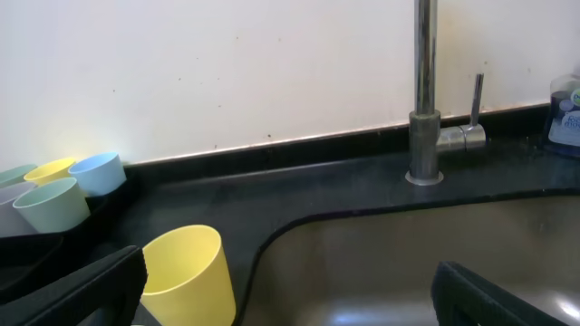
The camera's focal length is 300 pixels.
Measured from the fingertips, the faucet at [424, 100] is 34 cm away.
